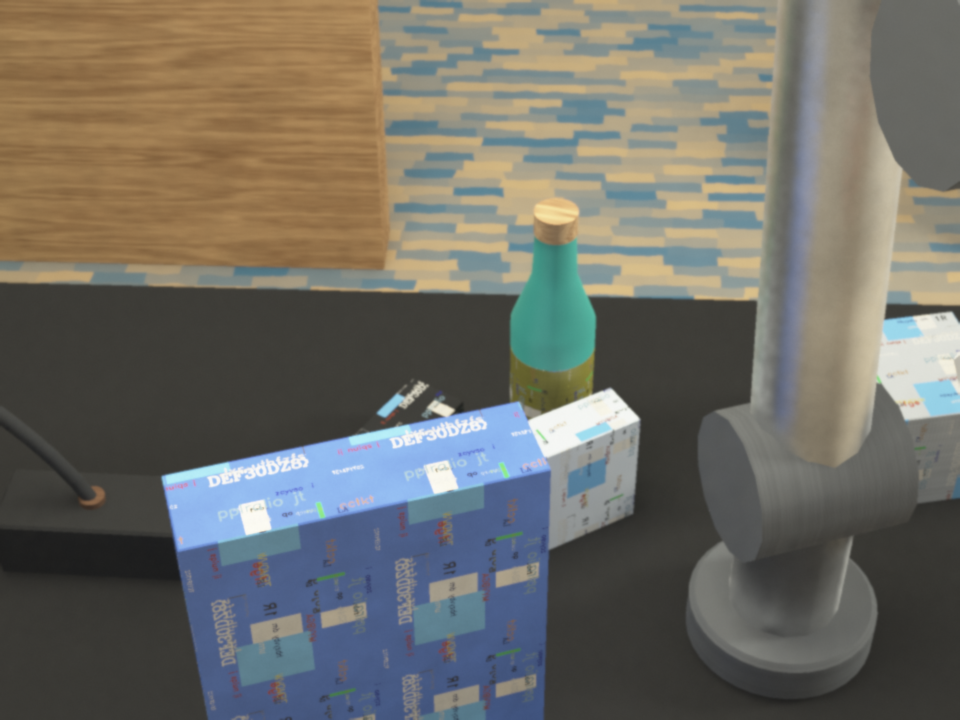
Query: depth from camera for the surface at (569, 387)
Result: About 1.151 metres from the camera.
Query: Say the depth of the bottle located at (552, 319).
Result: It's 1.116 metres away.
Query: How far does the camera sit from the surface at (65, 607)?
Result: It's 1.128 metres away.
